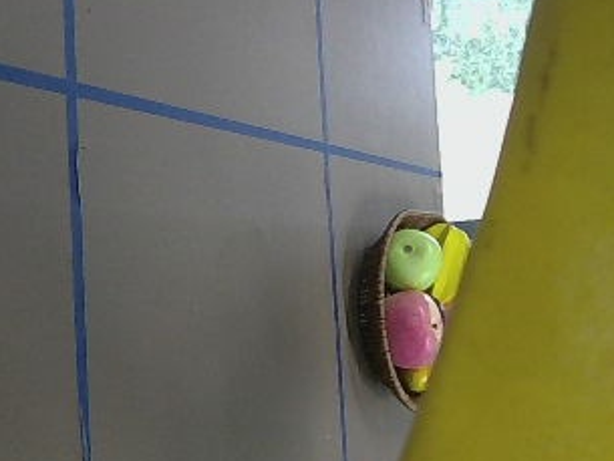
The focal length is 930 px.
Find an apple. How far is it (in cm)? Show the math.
Pixel: (413, 258)
Edges: (413, 230), (413, 288)
Apparent size = 288 - 230 = 58 px
Real size ~ 6.7 cm
Distance from the camera = focal length * real size / apparent size = 930 * 6.7 / 58 = 107.4 cm
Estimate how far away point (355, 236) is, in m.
1.04
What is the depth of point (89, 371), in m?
0.61
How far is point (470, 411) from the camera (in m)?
0.14
